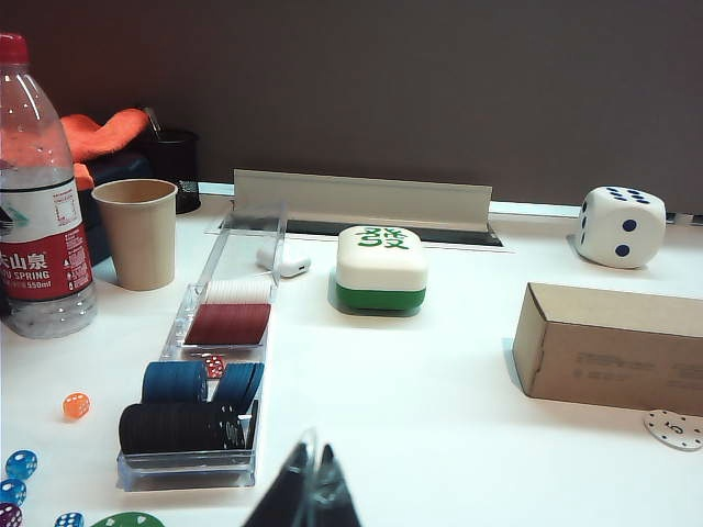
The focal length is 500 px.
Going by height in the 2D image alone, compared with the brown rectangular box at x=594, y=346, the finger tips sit lower.
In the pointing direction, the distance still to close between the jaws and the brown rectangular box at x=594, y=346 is 9 in.
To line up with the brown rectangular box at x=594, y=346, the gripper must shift right.
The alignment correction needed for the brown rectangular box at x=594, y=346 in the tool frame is 7 in to the right and 6 in down.
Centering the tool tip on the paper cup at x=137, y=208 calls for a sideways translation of 8 in to the left.
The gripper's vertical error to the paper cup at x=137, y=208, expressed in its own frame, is 4 in down.
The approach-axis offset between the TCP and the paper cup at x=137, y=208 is 14 in.
